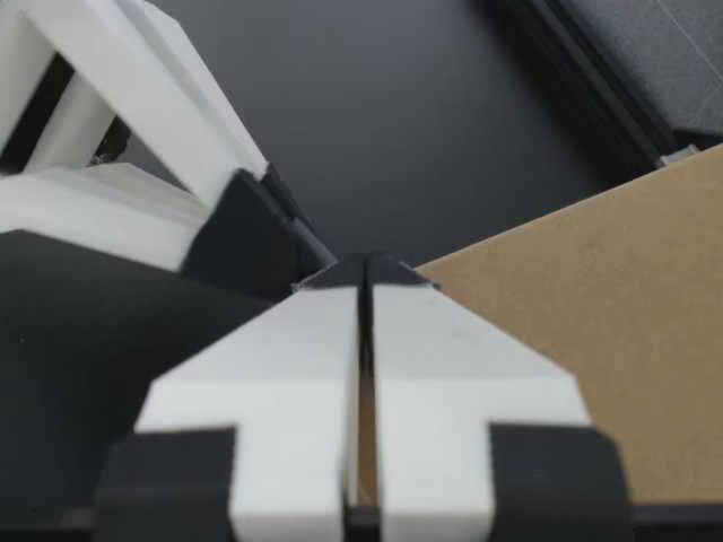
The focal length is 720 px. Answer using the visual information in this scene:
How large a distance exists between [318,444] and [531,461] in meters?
0.018

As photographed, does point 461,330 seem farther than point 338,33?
No

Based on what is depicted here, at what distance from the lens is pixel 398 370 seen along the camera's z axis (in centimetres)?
7.0

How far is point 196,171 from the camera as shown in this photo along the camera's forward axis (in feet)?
0.398

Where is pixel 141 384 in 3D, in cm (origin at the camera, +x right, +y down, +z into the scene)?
(-8.3, 4.0, 27.7)

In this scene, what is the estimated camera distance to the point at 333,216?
30.6 centimetres

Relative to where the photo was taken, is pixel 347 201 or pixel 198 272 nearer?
pixel 198 272

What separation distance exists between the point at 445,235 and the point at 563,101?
0.081 m

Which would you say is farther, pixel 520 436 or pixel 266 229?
pixel 266 229

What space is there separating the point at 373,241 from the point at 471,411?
0.792ft

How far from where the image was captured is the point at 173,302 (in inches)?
11.55

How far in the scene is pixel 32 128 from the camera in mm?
123

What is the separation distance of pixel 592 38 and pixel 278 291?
197 mm

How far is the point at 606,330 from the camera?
0.500 ft

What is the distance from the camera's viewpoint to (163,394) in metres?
0.067

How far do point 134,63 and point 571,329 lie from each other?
0.100m

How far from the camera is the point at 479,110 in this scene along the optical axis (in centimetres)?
31.6

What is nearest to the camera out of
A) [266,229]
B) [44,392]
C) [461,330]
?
[461,330]

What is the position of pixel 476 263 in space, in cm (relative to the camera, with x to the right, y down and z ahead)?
(2.6, -0.4, 15.6)

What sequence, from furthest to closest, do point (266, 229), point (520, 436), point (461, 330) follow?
point (266, 229), point (461, 330), point (520, 436)

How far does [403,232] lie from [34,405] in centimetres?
16.0

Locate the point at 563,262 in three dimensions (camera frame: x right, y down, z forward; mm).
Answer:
(44, -4, 156)

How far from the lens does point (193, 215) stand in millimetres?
138
